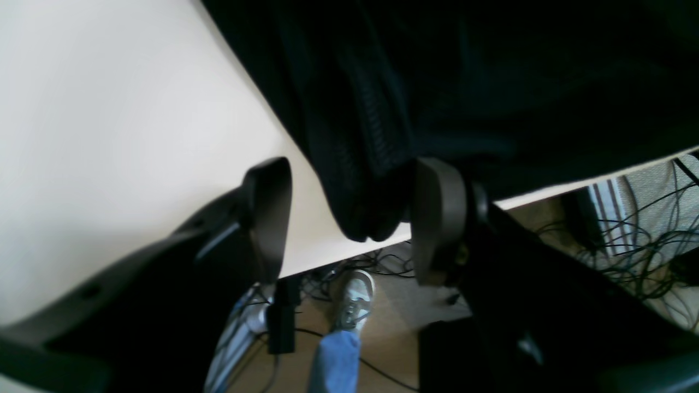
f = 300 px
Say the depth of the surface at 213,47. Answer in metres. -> Estimated at 0.163m.
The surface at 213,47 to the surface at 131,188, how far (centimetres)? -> It comes to 11.6cm.
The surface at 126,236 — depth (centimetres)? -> 21.8cm or so.
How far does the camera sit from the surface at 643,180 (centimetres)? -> Depth: 74.1cm.
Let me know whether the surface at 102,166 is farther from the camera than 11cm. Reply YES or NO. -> YES
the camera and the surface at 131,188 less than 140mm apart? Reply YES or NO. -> NO
